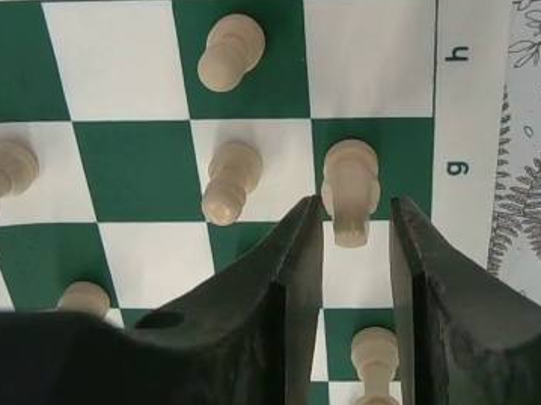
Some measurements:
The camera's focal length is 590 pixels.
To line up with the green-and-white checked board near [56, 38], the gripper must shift left.
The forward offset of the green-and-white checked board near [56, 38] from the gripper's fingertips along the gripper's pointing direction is 5.0 cm.
